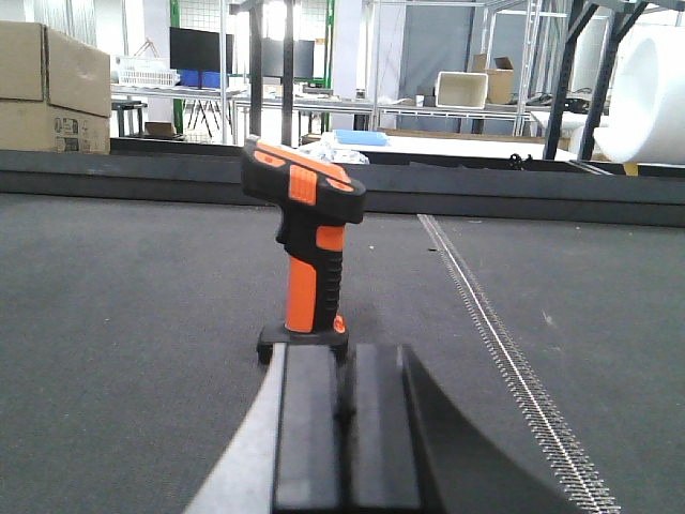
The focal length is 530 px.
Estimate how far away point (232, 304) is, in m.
0.561
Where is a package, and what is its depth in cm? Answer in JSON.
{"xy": [56, 104], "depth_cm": 97.1}
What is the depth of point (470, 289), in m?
0.645
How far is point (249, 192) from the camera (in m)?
0.406
